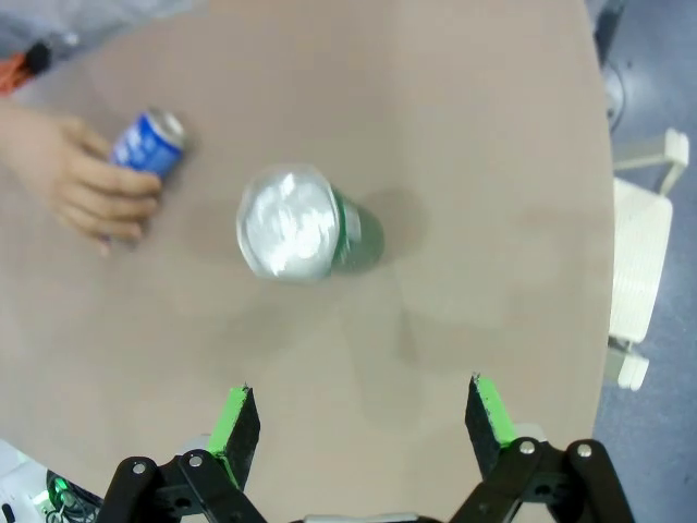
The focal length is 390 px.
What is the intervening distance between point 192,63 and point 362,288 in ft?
0.922

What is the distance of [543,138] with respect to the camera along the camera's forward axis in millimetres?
268

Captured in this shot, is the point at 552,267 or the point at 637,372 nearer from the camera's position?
the point at 552,267

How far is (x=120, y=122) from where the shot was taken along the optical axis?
364 mm

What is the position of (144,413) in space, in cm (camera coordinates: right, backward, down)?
(-22.3, -37.3, 15.5)

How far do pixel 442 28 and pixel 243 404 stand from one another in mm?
315

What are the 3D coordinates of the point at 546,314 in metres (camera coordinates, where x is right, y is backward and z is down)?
(0.150, -0.274, 0.033)

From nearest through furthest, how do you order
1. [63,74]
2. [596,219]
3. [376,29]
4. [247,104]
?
[596,219] → [376,29] → [247,104] → [63,74]

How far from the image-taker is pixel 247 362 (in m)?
0.336

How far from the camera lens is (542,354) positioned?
27.6 cm

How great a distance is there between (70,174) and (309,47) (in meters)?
0.241

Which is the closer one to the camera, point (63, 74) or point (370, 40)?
point (370, 40)

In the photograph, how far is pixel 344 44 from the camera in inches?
11.89

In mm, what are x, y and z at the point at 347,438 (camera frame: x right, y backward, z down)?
(-1, -316, 143)

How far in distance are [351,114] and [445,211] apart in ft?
0.360

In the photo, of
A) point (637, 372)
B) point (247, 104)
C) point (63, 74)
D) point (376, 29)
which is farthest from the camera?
point (637, 372)

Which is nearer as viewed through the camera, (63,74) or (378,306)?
(378,306)

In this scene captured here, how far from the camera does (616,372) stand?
0.516 metres

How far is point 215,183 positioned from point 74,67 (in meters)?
0.315

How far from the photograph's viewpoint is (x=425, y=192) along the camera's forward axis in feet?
0.960

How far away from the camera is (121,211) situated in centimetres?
31.3

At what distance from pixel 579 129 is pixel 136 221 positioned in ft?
1.308

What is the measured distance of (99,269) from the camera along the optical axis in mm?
379
